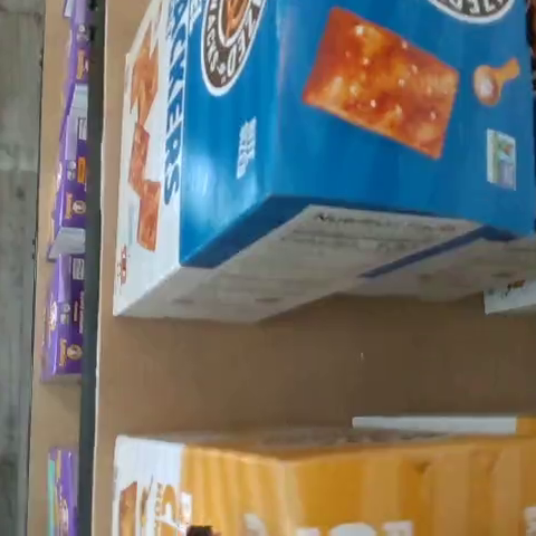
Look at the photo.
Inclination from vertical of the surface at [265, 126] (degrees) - 1 degree
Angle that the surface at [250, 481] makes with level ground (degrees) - 90 degrees
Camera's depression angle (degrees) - 65 degrees
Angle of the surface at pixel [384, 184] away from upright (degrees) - 83 degrees
